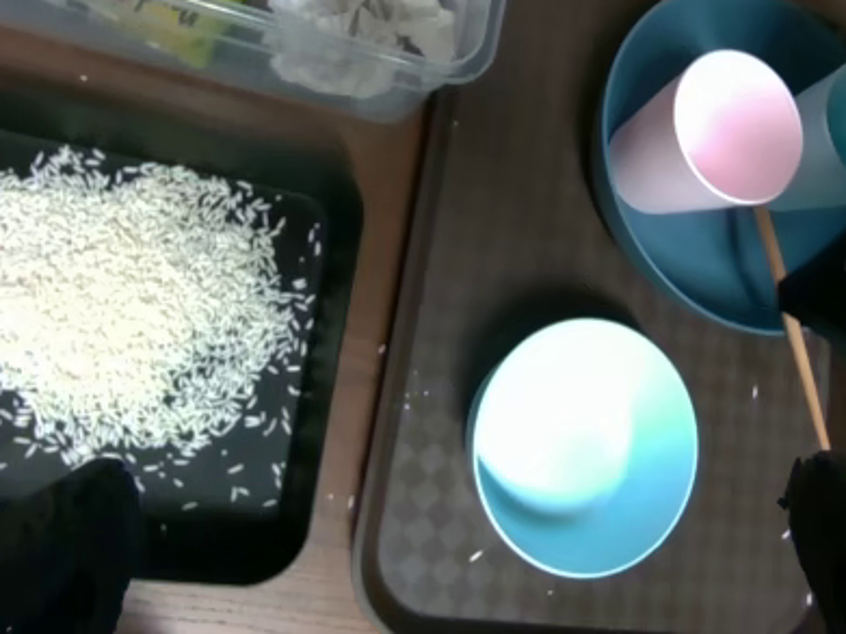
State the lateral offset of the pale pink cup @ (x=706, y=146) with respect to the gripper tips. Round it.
5 in right

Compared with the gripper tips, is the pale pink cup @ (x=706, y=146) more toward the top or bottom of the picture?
Top

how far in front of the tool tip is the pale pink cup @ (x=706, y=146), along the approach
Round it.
10 in

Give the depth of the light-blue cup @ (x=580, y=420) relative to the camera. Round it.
15 in

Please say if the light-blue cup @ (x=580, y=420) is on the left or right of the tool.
Right

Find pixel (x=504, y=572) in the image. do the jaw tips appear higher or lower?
Higher

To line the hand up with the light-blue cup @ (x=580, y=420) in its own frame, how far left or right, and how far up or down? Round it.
3 in right; 7 in down

